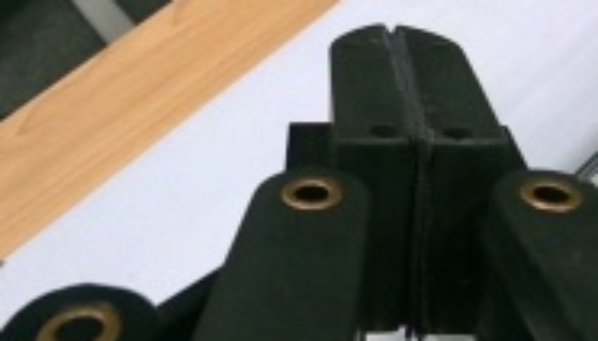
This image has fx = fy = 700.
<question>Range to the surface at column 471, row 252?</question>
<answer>3.5 in</answer>
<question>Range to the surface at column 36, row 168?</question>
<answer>12.9 in</answer>
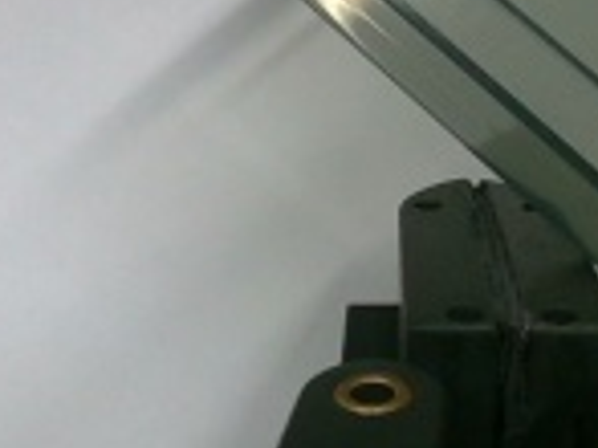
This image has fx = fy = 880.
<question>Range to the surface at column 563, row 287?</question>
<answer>3.5 in</answer>
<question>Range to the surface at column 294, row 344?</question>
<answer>4.4 in</answer>
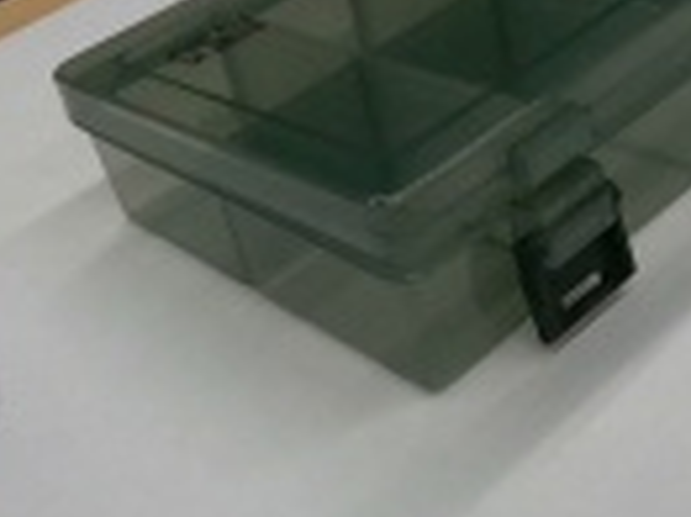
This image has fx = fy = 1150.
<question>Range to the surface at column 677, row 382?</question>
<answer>8.8 in</answer>
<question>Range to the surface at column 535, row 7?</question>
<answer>11.4 in</answer>
